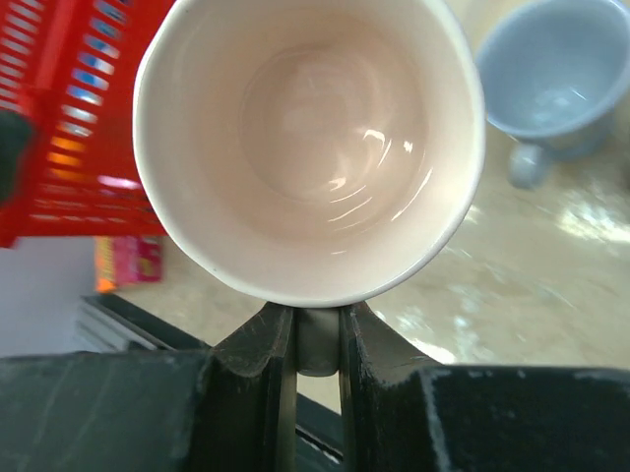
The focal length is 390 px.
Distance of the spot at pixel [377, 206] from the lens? 12.9 centimeters.
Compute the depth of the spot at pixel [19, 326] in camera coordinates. 66.3 centimeters.
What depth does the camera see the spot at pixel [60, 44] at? 31.5 centimeters.
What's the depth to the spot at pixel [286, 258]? 12.1 centimeters.
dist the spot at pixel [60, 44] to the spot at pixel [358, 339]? 36.9 centimeters.
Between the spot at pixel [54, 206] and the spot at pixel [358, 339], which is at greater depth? The spot at pixel [54, 206].
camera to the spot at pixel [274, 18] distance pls 10.6 centimeters.
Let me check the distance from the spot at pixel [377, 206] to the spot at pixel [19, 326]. 77.9 centimeters.
